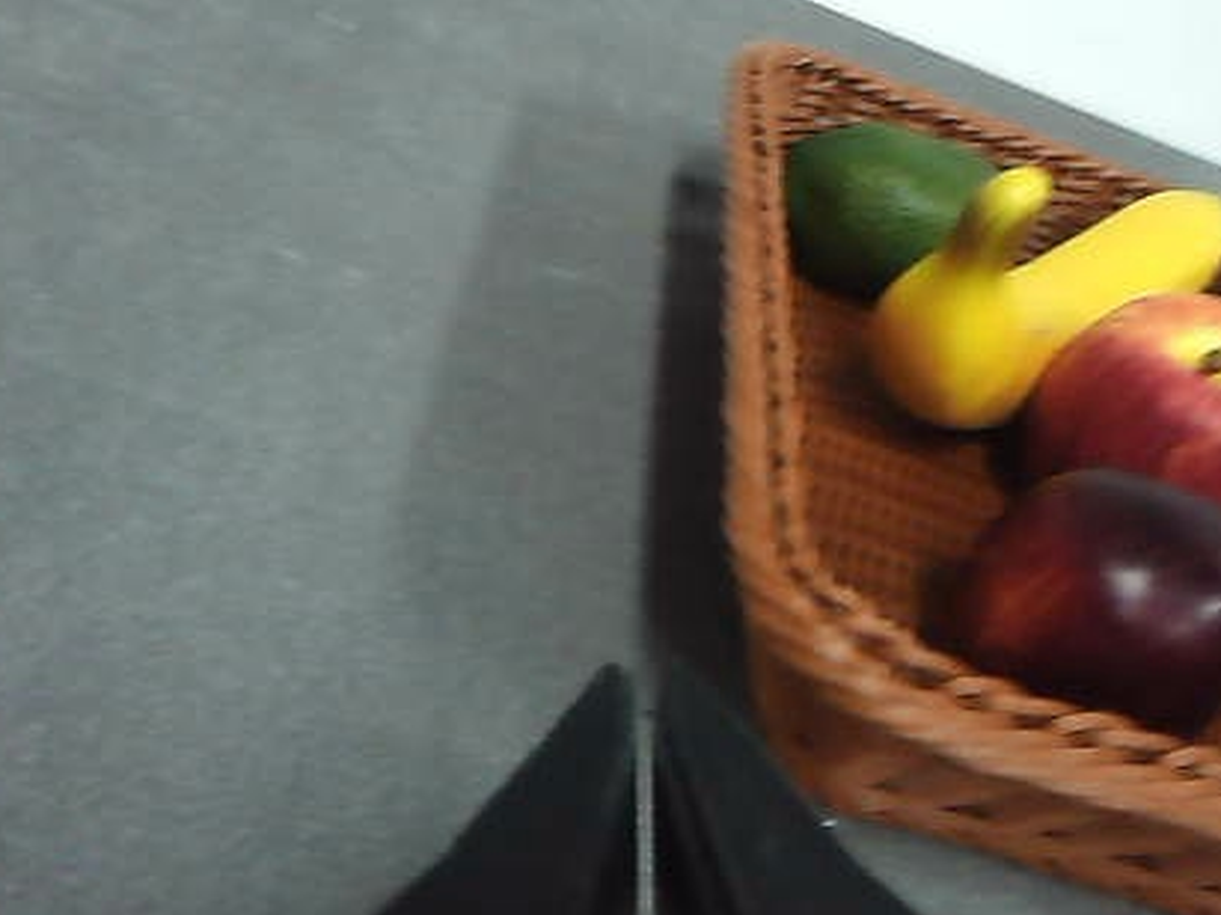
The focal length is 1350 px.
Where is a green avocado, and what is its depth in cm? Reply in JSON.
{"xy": [877, 200], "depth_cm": 42.3}
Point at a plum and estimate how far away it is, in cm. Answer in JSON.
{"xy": [1115, 595], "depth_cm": 28.3}
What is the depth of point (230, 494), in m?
0.29
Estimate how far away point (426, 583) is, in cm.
29.3
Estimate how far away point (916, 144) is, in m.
0.44
